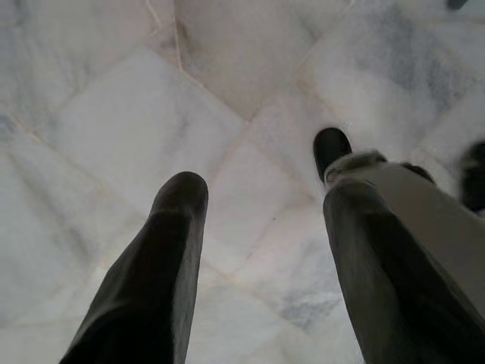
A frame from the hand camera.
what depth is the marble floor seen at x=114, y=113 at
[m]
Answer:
about 0.627 meters
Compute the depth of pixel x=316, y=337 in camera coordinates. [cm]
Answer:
about 69.2 centimeters
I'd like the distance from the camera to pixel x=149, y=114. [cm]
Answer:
about 62.2 centimeters
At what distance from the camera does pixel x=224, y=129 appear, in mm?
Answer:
about 617 millimeters
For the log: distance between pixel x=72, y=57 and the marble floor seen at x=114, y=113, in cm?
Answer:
about 13.7 centimeters
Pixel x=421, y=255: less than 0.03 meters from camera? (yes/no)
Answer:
no
